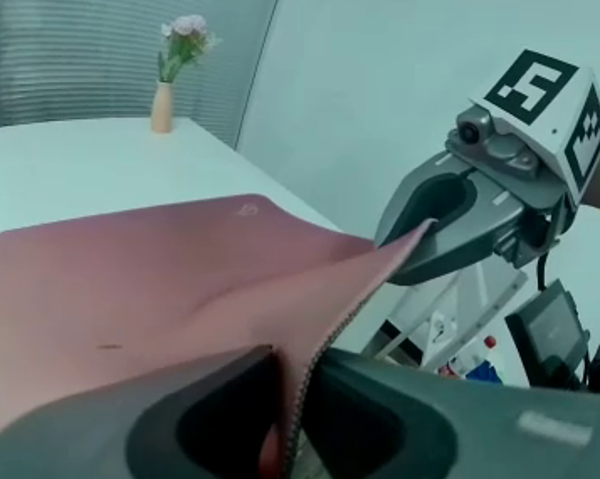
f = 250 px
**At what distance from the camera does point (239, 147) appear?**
53.8 inches

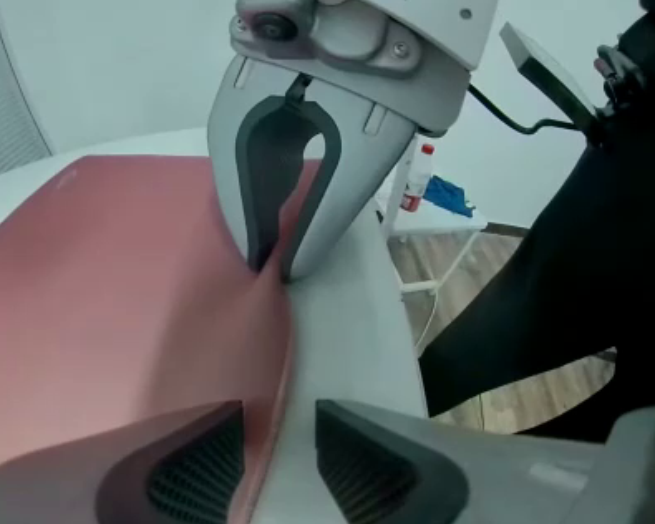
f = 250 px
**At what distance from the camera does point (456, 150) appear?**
51.5 inches

